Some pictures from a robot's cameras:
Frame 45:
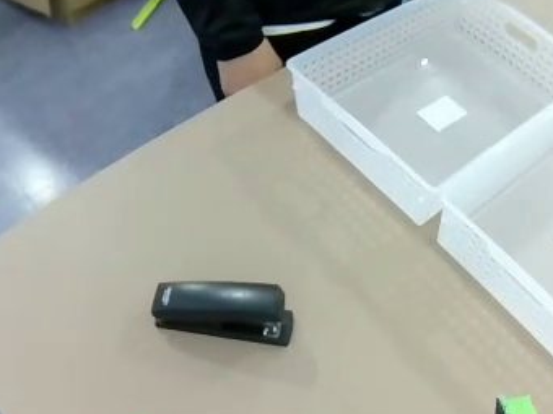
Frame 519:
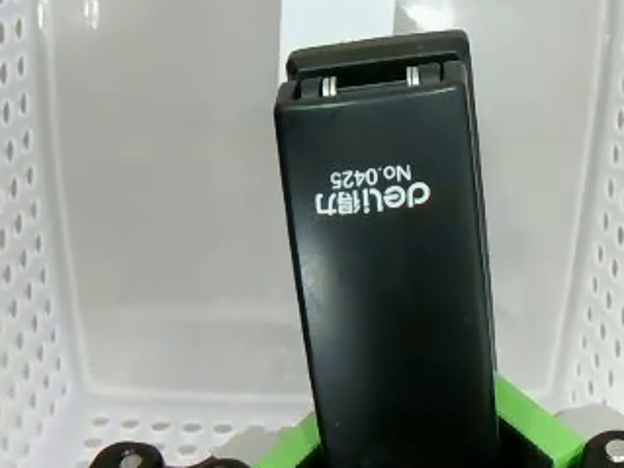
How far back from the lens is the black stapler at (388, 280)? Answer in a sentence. The black stapler at (388, 280) is at a depth of 0.10 m.
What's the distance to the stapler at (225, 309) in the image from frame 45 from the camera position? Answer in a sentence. Relative to the camera, the stapler at (225, 309) in the image from frame 45 sits at a depth of 0.47 m.
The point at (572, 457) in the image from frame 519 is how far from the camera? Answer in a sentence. In camera coordinates, the point at (572, 457) in the image from frame 519 has a depth of 0.11 m.
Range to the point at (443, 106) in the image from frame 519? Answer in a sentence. The estimated depth of the point at (443, 106) in the image from frame 519 from the camera is 0.10 m.
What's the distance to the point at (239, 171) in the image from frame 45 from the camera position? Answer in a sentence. The distance from the camera to the point at (239, 171) in the image from frame 45 is 0.61 m.
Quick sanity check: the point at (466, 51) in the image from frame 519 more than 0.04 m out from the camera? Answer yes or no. Yes.
